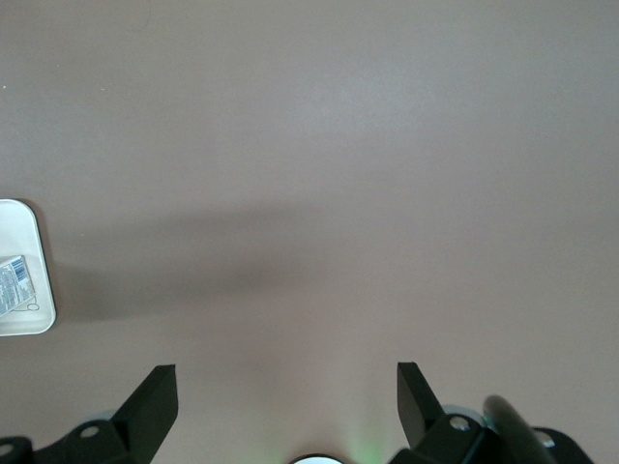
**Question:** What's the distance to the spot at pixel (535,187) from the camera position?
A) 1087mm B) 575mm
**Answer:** B)

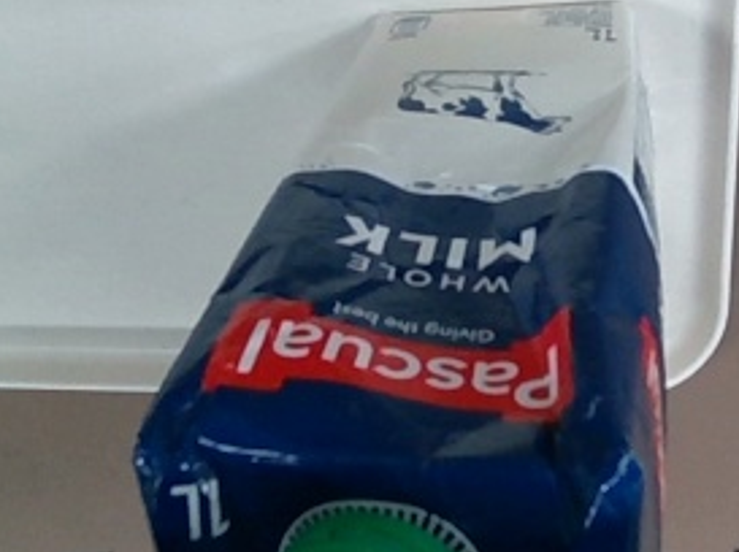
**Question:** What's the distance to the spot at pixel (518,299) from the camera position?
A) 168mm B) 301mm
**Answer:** A)

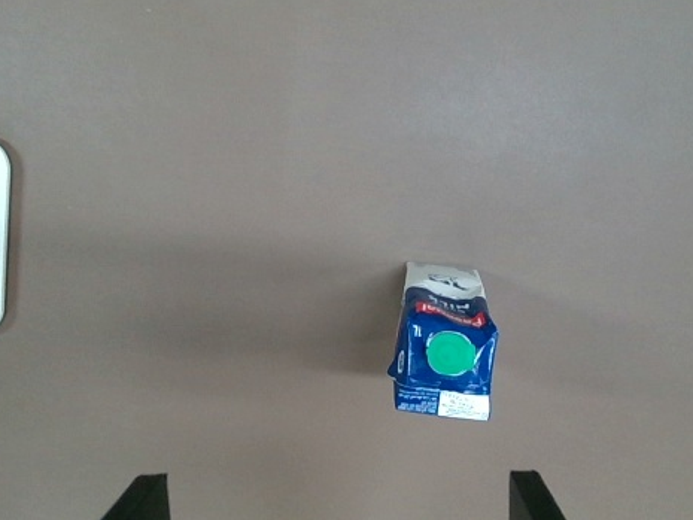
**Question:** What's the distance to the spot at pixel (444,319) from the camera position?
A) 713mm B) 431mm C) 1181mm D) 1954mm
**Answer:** B)

